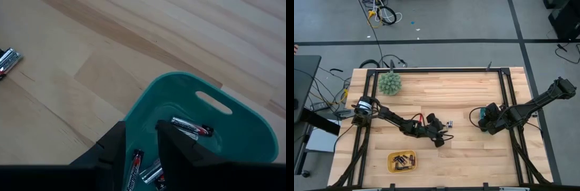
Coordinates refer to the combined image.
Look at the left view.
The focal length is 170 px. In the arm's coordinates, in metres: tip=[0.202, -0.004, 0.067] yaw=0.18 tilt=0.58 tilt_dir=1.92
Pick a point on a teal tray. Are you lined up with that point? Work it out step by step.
Teal tray: at (238, 135)
Where the gripper would land: (140, 129)
Gap right in the image ≈ 0.087 m
Gap up in the image ≈ -0.007 m
Image right, in the arm's axes = (cos(yaw), sin(yaw)) = (cos(0.18), sin(0.18)) = (0.984, 0.179)
Image up, in the arm's axes = (-sin(yaw), cos(yaw)) = (-0.179, 0.984)
Move = gap right · image right + gap up · image up = 0.087 · (0.984, 0.179) + (-0.007) · (-0.179, 0.984) = (0.087, 0.009) m
Target = tip + move = (0.202, -0.004) + (0.087, 0.009) = (0.289, 0.005) m
Length of the move = √(0.087² + 0.009²) = 0.087 m
Lined up (within 0.02 m)? 0.087 ≥ 0.02, so no
